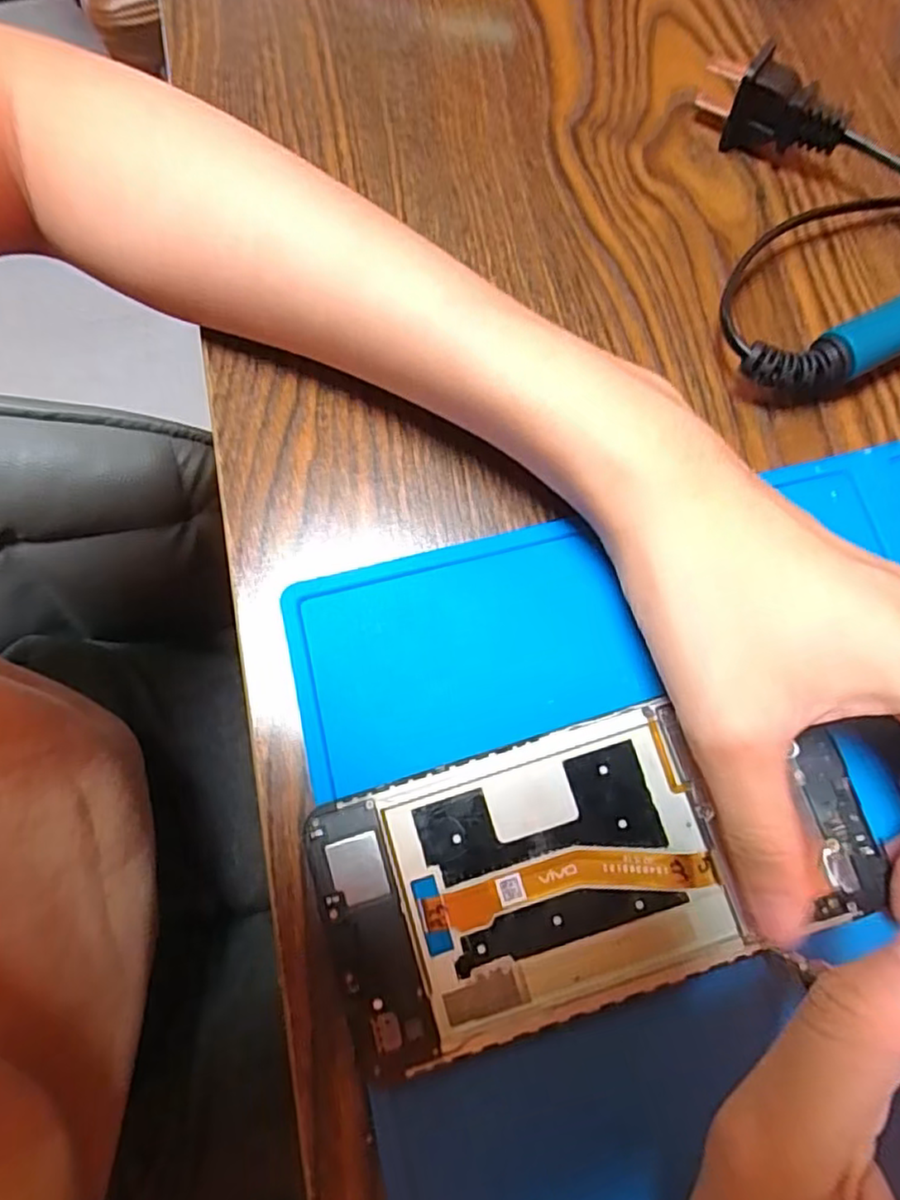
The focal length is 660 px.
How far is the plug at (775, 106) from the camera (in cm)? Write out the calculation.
Edges: (722, 123), (847, 123)
Actual size across the view ≈ 4.4 cm
Apparent size = 847 - 722 = 125 px
Depth = focal length × actual size / apparent size = 660 × 4.4 / 125 = 23.2 cm
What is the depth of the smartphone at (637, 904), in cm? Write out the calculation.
Edges: (334, 957), (893, 773)
Actual size across the view ≈ 16.3 cm
Apparent size = √((893 - 334)² + (957 - 773)²) = 589 px
Depth = focal length × actual size / apparent size = 660 × 16.3 / 589 = 18.3 cm
